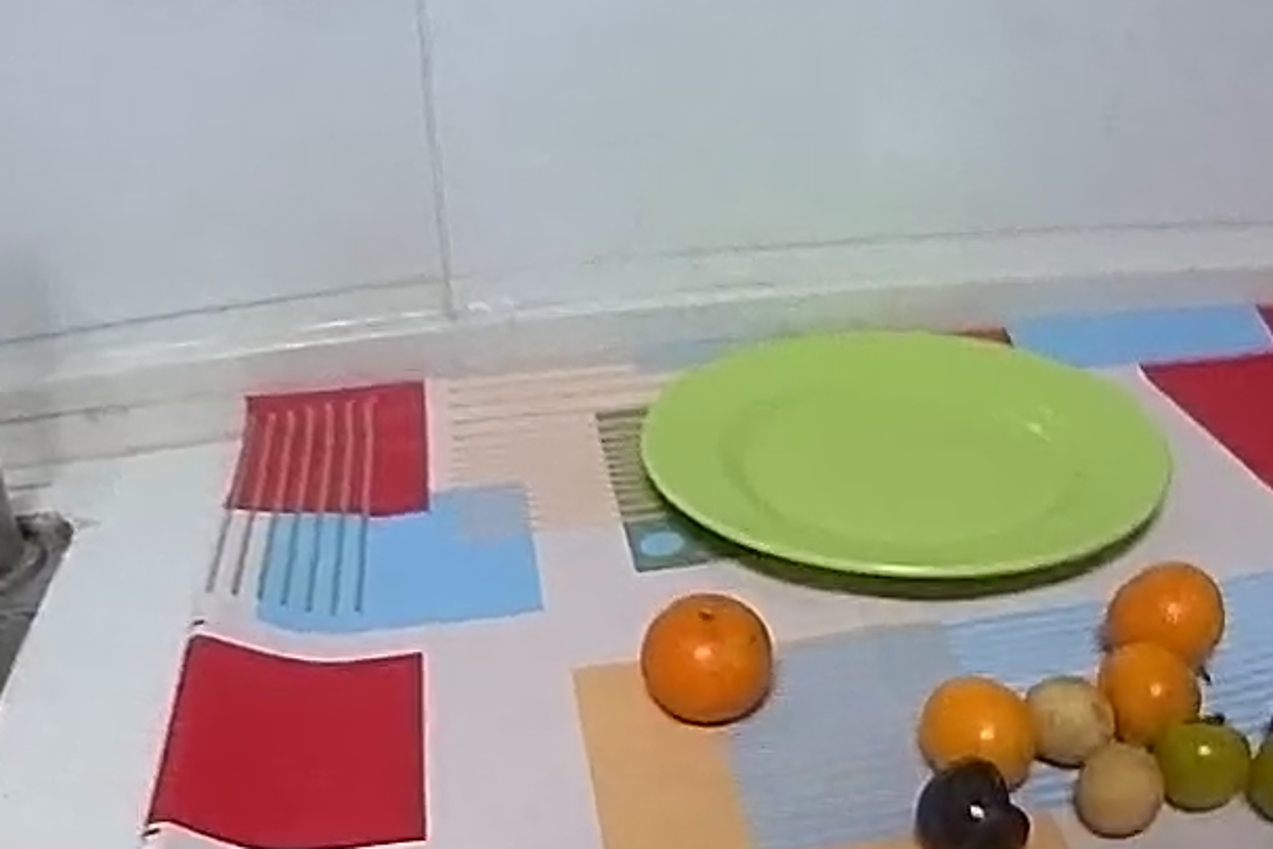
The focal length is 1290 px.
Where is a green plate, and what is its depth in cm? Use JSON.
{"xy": [829, 451], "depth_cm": 53.2}
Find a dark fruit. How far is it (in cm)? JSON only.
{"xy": [969, 820], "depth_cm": 32.0}
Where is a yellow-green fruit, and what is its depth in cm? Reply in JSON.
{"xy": [1120, 782], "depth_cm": 33.0}
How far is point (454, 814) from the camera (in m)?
0.354
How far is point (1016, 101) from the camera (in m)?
0.587
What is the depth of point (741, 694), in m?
0.379
